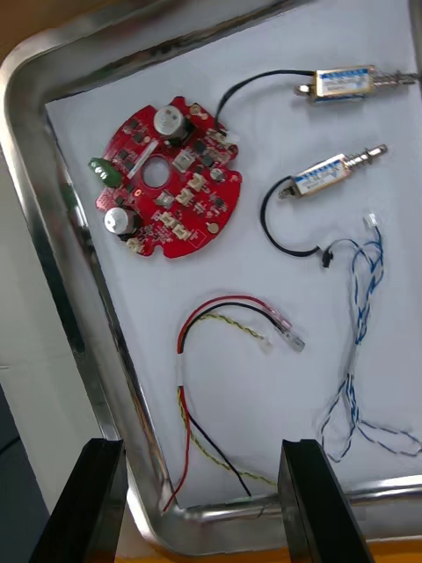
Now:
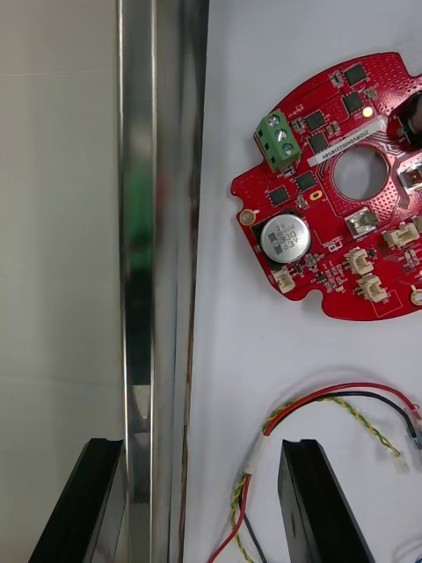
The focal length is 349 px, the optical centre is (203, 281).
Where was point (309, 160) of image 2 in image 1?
[128, 176]
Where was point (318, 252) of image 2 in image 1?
[150, 223]
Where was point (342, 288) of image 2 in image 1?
[170, 238]
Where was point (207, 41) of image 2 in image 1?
[58, 136]
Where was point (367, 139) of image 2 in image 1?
[152, 153]
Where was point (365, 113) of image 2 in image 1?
[146, 141]
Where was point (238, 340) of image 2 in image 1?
[138, 294]
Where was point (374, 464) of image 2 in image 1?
[261, 355]
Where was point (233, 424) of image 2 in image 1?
[158, 352]
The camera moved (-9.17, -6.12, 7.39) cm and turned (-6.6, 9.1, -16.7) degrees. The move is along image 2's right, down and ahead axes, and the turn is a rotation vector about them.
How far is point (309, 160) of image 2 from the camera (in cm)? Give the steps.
Match in image 1: (128, 176)
Lens distortion: small
With the camera's turn undone = (128, 176) rotated by (6.6, -9.1, 16.7) degrees = (107, 98)
Parallax in x = 107 − 309 = -202 px
Pixels from centre = 107 − 203 = -96 px
Depth = (focal length × move right − pixels from centre × move ahead) / parallax = (349 × (-9.17) − (-96) × 7.39) / (-202) = (-3200.33 − (-709.44)) / (-202) = -2490.89 / (-202) = 12.3 cm
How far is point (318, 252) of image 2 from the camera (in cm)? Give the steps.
Match in image 1: (150, 223)
Lens distortion: small
With the camera's turn undone = (150, 223) rotated by (6.6, -9.1, 16.7) degrees = (116, 156)
Parallax in x = 116 − 318 = -202 px
Pixels from centre = 116 − 203 = -87 px
Depth = (focal length × move right − pixels from centre × move ahead) / parallax = (349 × (-9.17) − (-87) × 7.39) / (-202) = (-3200.33 − (-642.93)) / (-202) = -2557.4 / (-202) = 12.7 cm
